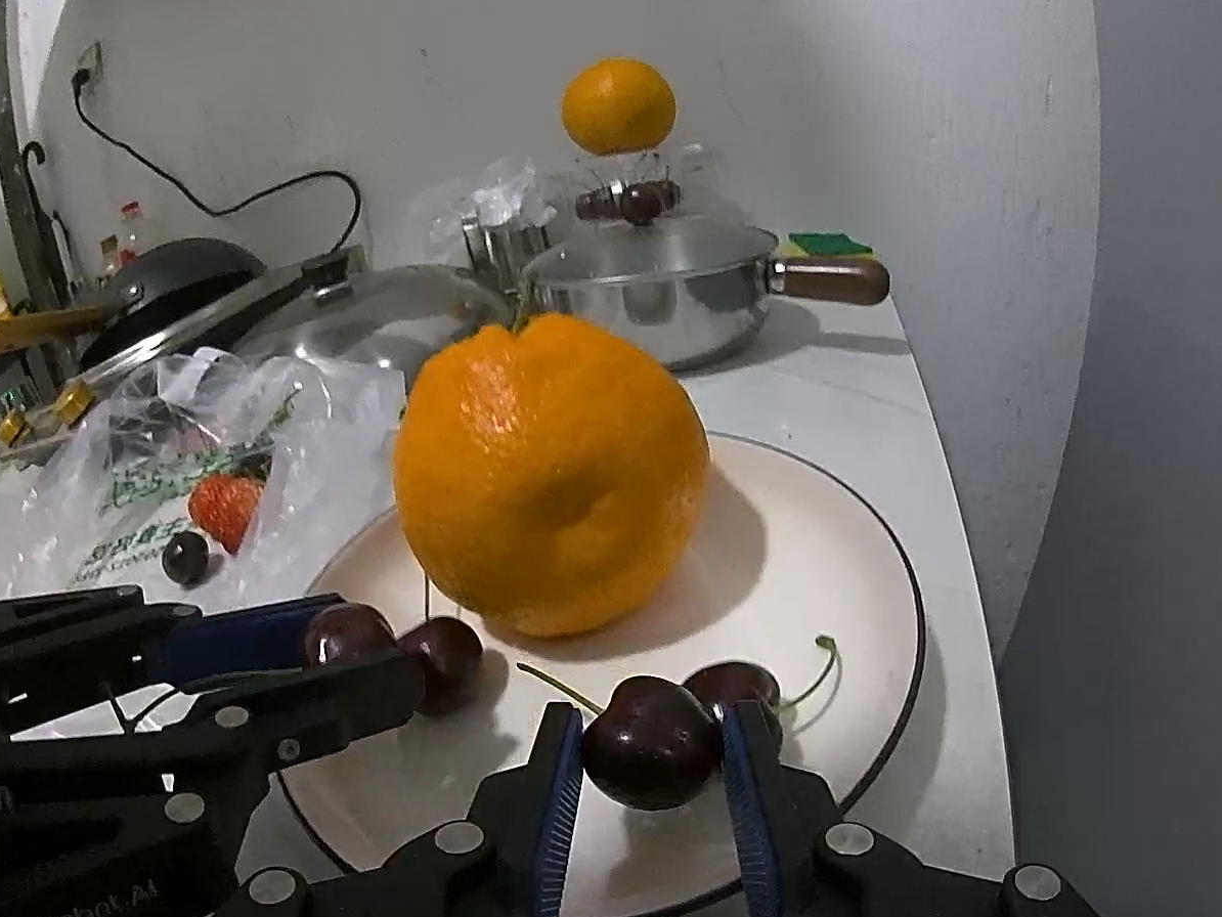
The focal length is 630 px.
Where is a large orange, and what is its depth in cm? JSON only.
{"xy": [548, 464], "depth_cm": 14.5}
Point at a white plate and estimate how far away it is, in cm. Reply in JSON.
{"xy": [787, 561], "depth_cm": 20.0}
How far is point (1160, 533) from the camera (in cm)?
28.3
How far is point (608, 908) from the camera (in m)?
0.10
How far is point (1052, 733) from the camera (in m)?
0.43
